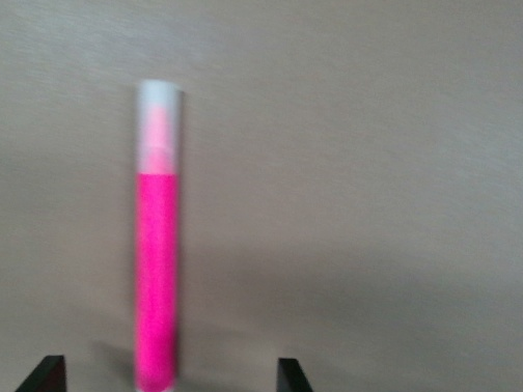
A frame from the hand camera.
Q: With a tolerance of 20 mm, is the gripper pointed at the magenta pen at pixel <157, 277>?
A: nope
